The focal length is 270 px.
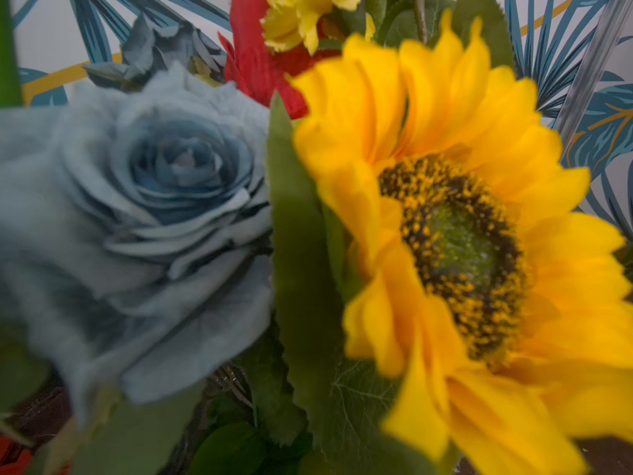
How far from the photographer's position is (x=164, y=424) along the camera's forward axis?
0.070 m

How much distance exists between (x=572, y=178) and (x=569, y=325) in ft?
0.117

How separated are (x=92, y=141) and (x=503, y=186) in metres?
0.101

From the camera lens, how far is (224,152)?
0.235 ft

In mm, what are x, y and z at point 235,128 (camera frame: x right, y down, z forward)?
(-23, -29, 77)

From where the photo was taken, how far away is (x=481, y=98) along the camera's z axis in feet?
0.196

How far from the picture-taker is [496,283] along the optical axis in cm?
5.8

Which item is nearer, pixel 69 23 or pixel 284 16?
pixel 284 16

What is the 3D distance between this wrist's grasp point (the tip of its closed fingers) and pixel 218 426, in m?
0.115

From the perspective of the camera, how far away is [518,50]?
505 mm

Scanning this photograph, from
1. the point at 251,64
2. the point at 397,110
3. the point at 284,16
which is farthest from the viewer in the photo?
the point at 251,64

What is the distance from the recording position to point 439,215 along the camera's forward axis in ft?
0.195

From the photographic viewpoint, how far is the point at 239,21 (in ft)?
0.423

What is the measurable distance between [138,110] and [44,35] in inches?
17.04

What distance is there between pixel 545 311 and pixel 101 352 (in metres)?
0.095

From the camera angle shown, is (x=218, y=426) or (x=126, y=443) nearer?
(x=126, y=443)

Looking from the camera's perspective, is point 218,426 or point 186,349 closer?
point 186,349

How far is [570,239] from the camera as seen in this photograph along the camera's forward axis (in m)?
0.063

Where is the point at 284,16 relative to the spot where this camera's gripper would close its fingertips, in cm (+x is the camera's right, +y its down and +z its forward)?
(-1.8, -12.9, 0.7)

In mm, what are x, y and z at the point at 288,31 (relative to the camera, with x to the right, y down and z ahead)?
(-11, -77, 106)

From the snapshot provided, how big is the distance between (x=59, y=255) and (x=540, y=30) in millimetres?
765

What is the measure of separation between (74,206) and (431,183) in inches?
2.98

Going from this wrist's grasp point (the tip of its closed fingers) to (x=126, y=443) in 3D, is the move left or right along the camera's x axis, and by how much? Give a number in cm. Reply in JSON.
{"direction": "left", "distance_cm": 5.0}

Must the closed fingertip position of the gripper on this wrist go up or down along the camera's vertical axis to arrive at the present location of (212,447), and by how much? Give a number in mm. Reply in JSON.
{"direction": "down", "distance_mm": 59}

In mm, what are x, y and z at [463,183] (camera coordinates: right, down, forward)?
(36, -13, 64)

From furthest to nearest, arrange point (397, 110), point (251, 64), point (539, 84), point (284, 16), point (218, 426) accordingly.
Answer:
point (539, 84) → point (218, 426) → point (251, 64) → point (284, 16) → point (397, 110)

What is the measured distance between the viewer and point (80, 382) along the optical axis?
51 mm
